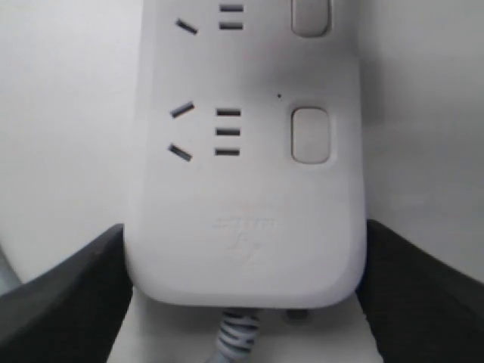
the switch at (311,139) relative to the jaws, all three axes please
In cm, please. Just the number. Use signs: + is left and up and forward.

-1.9, +4.0, +0.5

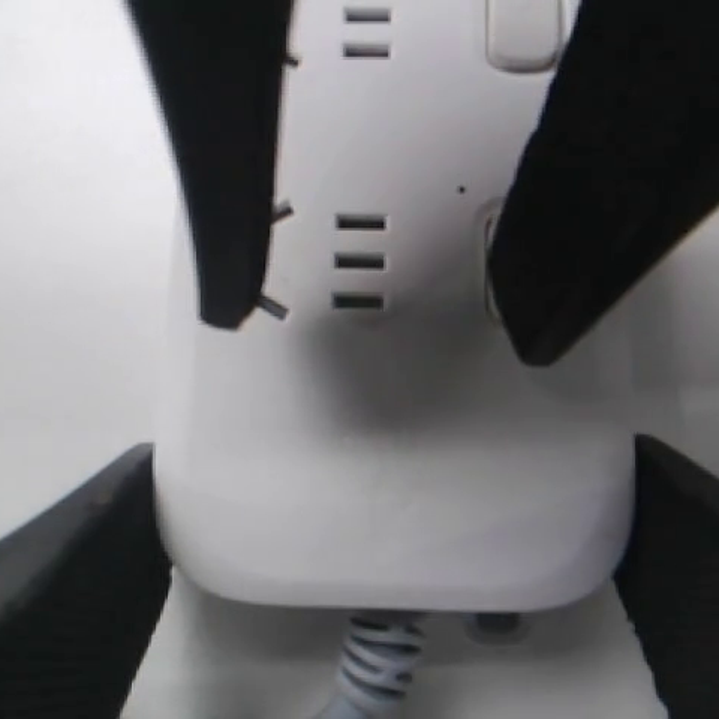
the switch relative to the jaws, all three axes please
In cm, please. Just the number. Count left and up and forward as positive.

-2.1, +7.5, +2.7

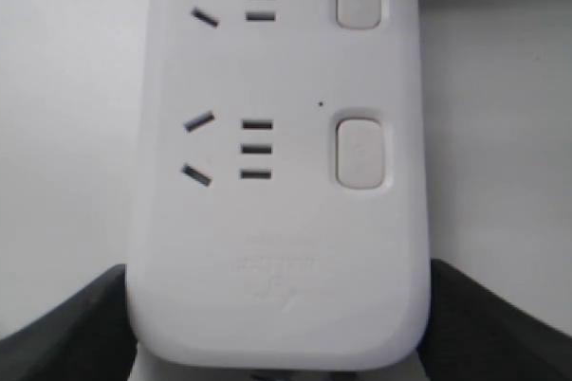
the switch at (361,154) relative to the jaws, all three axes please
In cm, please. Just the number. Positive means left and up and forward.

-1.9, +4.1, +0.5

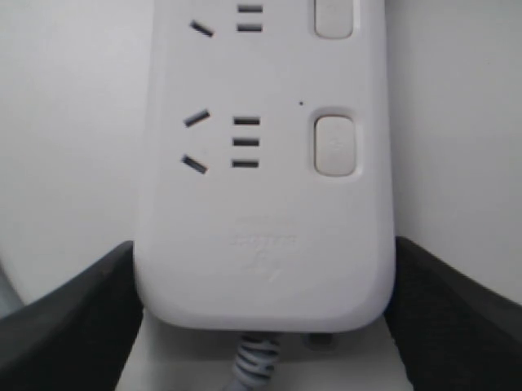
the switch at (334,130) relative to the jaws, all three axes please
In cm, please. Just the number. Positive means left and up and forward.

-1.9, +4.5, +0.8

